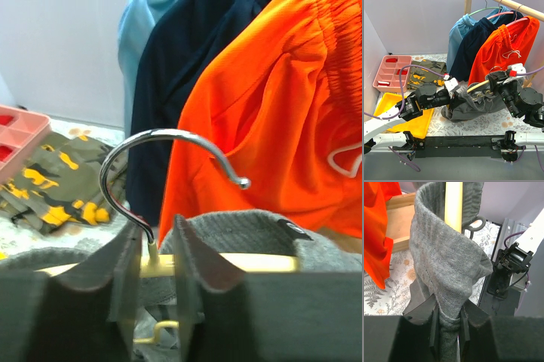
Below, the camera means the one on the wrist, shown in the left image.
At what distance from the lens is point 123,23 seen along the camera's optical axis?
411mm

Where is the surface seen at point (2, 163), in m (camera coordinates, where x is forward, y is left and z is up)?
(0.663, 0.418, 0.042)

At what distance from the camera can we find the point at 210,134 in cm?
32.3

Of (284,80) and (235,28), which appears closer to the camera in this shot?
(284,80)

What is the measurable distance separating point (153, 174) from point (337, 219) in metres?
0.328

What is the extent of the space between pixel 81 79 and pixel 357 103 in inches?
29.11

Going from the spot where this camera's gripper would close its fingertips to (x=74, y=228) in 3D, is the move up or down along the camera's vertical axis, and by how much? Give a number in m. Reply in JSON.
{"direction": "down", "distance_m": 0.085}

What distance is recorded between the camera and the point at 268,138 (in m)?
0.332

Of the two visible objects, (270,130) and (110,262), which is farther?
(270,130)

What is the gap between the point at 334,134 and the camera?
376mm

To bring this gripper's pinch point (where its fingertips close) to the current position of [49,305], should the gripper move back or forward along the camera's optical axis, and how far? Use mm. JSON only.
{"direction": "back", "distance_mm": 105}

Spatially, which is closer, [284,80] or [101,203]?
[284,80]

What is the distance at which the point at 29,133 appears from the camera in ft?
2.536

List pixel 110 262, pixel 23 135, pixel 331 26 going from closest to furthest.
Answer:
pixel 110 262, pixel 331 26, pixel 23 135

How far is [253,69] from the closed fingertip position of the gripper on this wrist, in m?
0.194

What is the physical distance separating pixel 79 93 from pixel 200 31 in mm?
637

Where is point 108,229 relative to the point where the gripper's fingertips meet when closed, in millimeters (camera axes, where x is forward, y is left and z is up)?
(500, 148, -87)

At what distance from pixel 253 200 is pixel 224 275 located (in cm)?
35.5

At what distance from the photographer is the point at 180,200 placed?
394mm

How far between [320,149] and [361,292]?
40.8cm

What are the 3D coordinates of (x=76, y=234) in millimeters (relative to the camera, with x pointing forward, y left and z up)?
(637, 231, -117)

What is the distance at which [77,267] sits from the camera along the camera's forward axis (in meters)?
0.083

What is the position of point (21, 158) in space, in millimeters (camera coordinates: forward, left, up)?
(708, 396, 55)

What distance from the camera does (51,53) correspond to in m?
0.804

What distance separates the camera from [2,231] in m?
0.639

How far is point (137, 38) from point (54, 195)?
1.352 feet

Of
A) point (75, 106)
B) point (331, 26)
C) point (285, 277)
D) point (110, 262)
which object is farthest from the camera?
point (75, 106)
